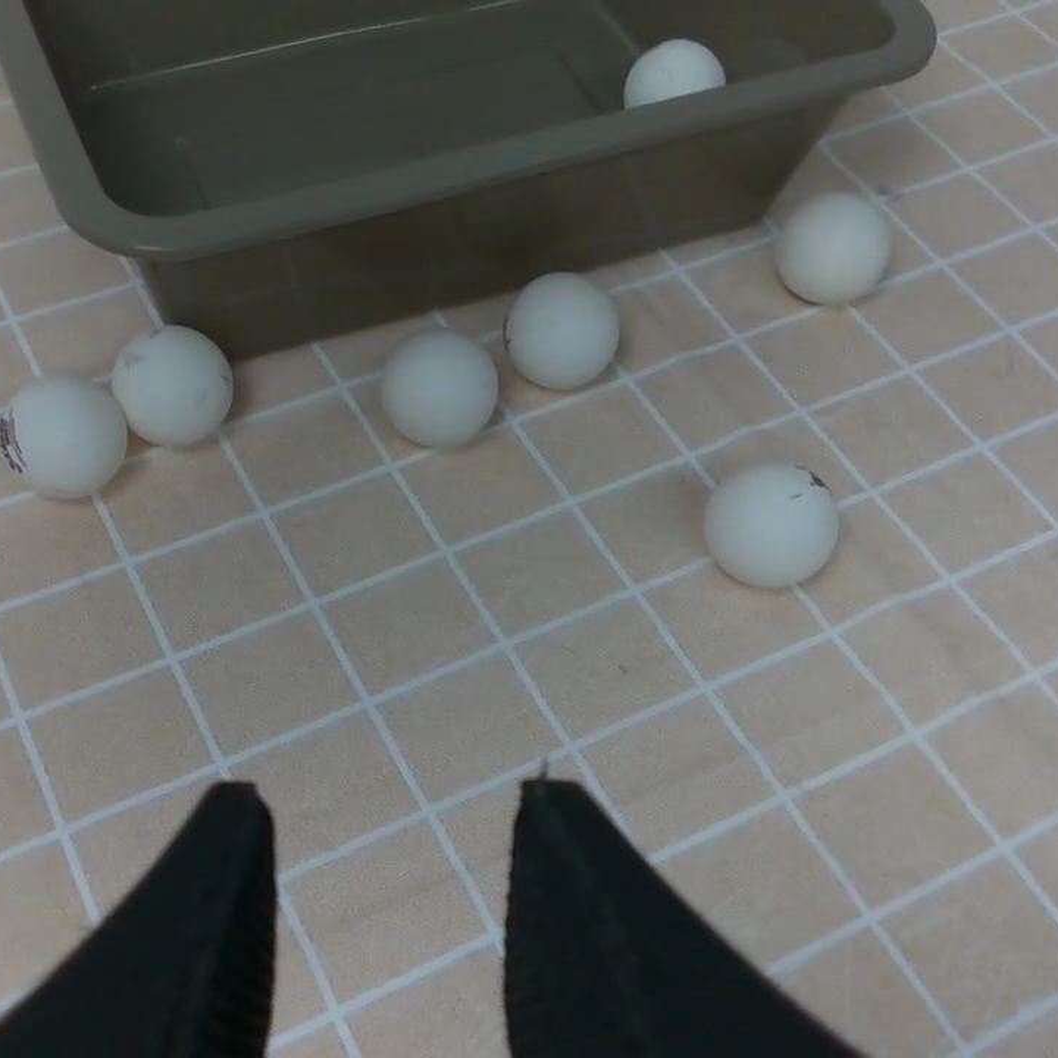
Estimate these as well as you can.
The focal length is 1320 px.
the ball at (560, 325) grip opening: 4 centimetres
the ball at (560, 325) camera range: 45 centimetres
